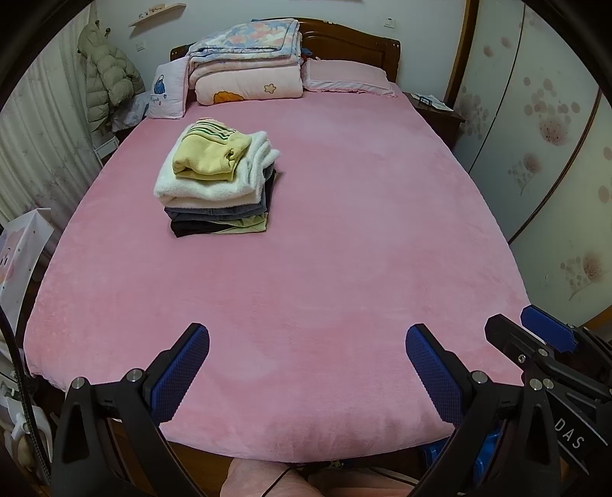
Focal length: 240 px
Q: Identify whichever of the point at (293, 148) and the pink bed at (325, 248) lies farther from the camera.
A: point at (293, 148)
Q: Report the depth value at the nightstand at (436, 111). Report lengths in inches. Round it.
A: 51
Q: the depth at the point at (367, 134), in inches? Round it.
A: 35
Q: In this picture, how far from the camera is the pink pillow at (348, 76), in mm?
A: 1186
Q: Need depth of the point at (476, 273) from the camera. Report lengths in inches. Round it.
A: 20
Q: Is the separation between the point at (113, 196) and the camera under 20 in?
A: nope
